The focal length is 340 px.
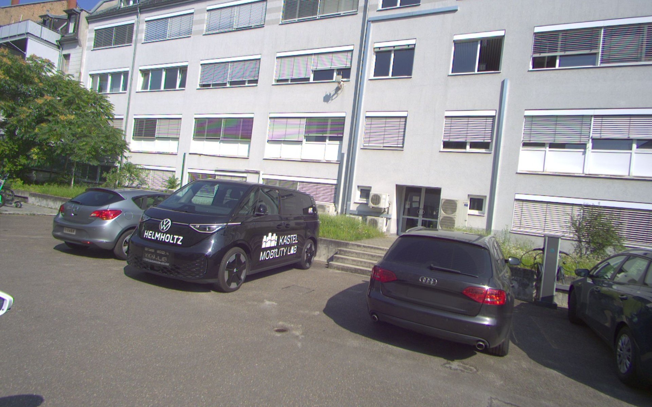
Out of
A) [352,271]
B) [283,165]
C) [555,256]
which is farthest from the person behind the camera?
[283,165]

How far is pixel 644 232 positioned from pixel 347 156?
1098 centimetres

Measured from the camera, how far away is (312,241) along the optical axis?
331 inches

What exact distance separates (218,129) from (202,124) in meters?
2.26

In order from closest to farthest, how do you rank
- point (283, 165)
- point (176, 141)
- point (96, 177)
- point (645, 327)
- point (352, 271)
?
point (645, 327)
point (352, 271)
point (283, 165)
point (176, 141)
point (96, 177)

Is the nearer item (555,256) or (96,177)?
(555,256)

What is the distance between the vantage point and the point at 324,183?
16.0 metres

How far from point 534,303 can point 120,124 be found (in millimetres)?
24785

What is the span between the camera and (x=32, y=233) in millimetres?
9069

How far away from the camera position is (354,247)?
940cm

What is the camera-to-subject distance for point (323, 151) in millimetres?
16177

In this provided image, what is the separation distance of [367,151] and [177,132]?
12075mm

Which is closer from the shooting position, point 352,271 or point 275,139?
point 352,271

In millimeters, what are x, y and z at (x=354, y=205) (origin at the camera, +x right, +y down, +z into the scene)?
(1220, -302, 15232)

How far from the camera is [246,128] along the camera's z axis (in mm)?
22185

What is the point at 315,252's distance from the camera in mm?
8719

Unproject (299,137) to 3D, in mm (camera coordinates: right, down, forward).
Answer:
(-1412, -3593, 16648)

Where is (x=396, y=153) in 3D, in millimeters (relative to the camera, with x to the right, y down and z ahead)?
(3002, -2480, 14558)

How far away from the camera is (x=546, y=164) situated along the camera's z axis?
12.4 metres

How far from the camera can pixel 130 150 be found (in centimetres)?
1912

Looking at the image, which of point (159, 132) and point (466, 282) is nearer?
point (466, 282)

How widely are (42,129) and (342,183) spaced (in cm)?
1574

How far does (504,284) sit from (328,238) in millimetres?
6419
